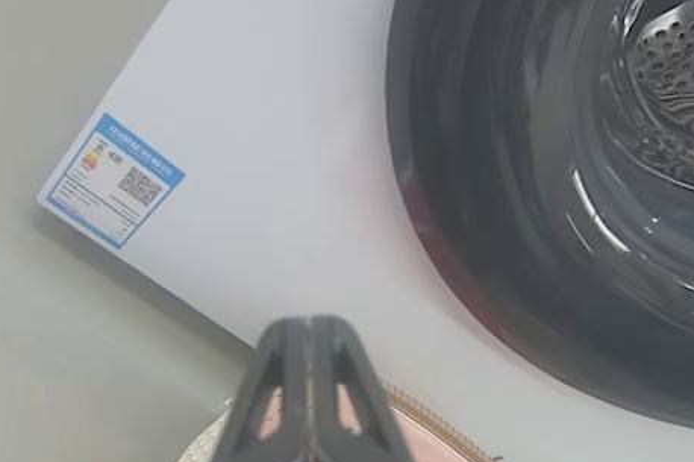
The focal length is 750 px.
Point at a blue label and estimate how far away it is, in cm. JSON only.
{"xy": [111, 177], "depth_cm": 54.4}
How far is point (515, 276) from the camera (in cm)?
46.3
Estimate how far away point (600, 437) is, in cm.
61.1
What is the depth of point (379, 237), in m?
0.516
